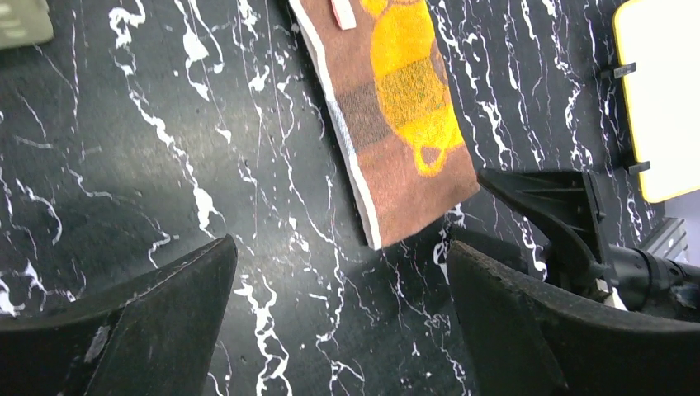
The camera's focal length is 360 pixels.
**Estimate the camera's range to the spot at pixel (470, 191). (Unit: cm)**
35.5 cm

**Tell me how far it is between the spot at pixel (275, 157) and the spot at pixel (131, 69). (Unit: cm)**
10.9 cm

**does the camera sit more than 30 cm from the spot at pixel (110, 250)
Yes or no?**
no

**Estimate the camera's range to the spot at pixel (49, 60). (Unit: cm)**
20.4 cm

